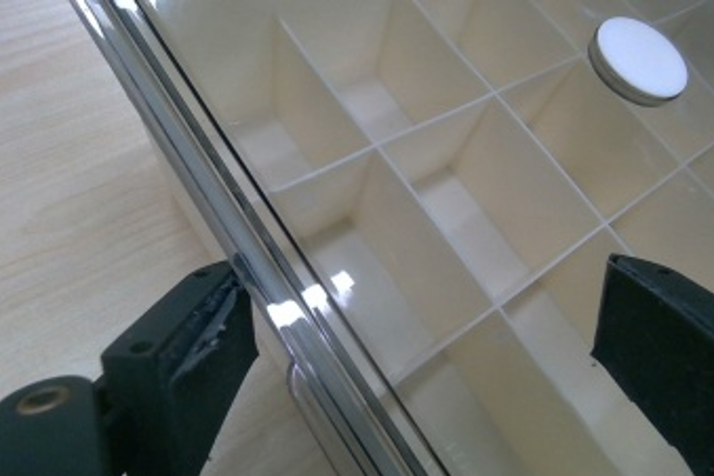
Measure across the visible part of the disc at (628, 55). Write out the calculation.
True size ~ 3.5 cm
Edge pixels: (594, 33), (681, 91)
Apparent size = sqrt((681 - 594)**2 + (91 - 33)**2) = 105 px
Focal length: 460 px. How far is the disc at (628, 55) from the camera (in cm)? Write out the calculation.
Distance = focal length * true size / apparent size = 460 * 3.5 / 105 = 15.3 cm
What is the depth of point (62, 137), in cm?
17.2
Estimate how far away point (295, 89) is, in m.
0.171
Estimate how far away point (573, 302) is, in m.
0.188
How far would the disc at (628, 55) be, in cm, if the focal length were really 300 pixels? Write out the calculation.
Distance = focal length * true size / apparent size = 300 * 3.5 / 105 = 10.0 cm
